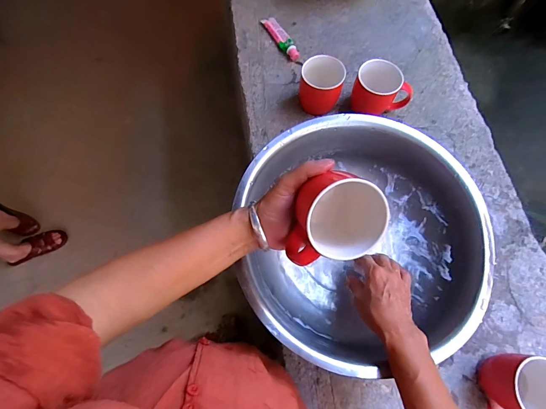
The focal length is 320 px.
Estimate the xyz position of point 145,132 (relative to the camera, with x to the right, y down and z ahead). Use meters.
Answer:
(-0.700, -0.396, 1.742)

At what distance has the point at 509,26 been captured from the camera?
69.85 inches

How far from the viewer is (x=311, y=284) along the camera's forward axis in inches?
19.69

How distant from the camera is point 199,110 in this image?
1917 millimetres

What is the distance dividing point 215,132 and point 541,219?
1751 millimetres

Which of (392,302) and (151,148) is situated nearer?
(392,302)

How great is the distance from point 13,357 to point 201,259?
16.1cm

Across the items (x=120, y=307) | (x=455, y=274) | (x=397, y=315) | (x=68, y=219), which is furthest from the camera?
(x=68, y=219)

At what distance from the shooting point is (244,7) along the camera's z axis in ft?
2.406

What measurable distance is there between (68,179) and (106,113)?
440 millimetres

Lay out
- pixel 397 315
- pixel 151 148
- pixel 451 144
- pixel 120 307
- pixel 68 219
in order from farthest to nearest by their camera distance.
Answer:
pixel 151 148
pixel 68 219
pixel 451 144
pixel 397 315
pixel 120 307

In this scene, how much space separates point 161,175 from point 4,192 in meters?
0.668

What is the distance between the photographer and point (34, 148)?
1547 mm

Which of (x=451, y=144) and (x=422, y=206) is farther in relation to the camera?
(x=451, y=144)

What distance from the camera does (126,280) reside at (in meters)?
0.299

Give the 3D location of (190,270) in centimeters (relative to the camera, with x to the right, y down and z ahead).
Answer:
(-8.4, 6.8, 32.4)

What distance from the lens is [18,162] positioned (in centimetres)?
148.1

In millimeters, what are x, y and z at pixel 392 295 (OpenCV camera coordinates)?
(153, 116, 402)

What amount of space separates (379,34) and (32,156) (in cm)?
162.3

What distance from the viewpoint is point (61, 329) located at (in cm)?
23.9

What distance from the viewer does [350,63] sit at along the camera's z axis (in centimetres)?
67.9

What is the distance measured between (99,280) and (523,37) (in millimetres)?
2396
